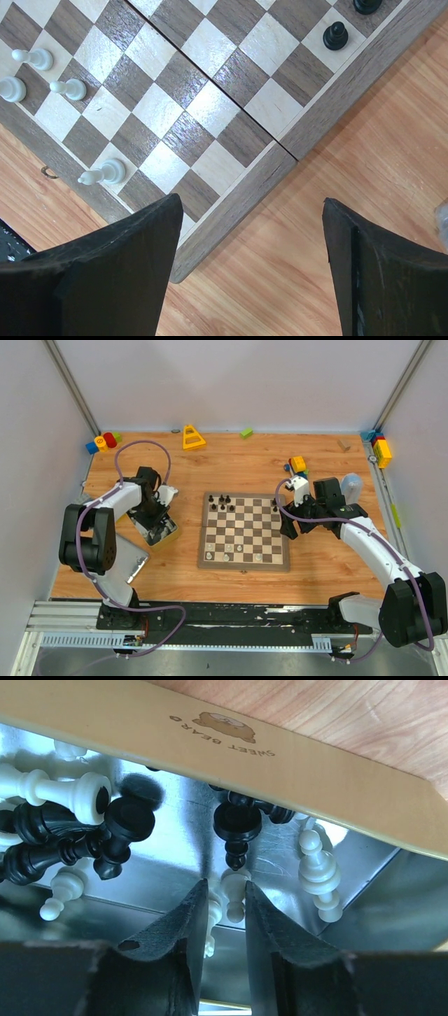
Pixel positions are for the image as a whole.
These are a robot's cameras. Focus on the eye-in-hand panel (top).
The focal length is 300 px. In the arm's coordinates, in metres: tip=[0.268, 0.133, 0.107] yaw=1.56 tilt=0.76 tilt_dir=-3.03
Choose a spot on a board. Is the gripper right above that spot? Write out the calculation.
Board: pixel (214, 105)
Spot straight below the gripper: (266, 179)
Offset right in the picture ≈ -0.038 m
Offset up in the picture ≈ 0.053 m
Picture right, in the arm's axes = (cos(yaw), sin(yaw)) = (cos(1.56), sin(1.56)) = (0.011, 1.000)
Picture up, in the arm's axes = (-sin(yaw), cos(yaw)) = (-1.000, 0.011)
Move = offset right * picture right + offset up * picture up = -0.038 * (0.011, 1.000) + 0.053 * (-1.000, 0.011) = (-0.053, -0.037) m
Goal = tip + move = (0.268, 0.133) + (-0.053, -0.037) = (0.215, 0.096) m
Length of the move = sqrt((-0.053)^2 + (-0.037)^2) = 0.065 m
Lined up (within 0.02 m)? 0.065 >= 0.02, so no
